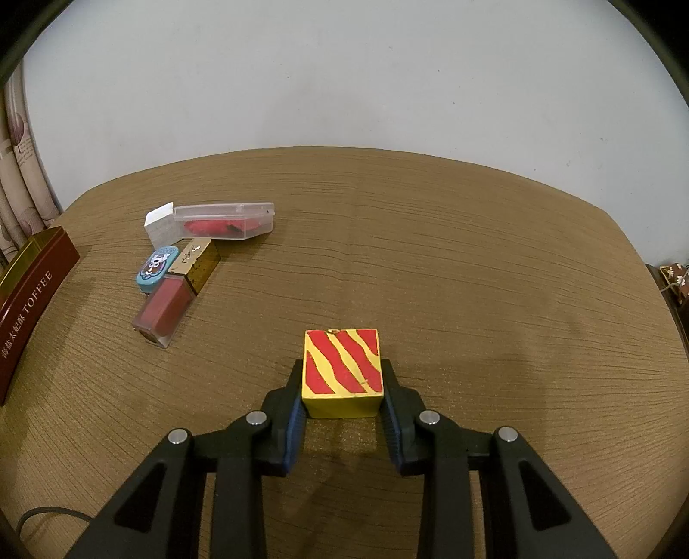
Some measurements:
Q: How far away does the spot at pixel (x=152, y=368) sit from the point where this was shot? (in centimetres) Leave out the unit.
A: 12.9
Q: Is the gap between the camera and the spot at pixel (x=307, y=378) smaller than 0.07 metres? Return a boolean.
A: False
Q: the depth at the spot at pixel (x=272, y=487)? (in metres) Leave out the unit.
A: 0.091
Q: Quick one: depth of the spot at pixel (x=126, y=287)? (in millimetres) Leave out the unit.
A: 175
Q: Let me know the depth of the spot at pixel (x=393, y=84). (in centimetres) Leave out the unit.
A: 25.9
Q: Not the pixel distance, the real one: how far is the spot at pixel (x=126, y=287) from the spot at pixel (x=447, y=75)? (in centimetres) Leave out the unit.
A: 42.5
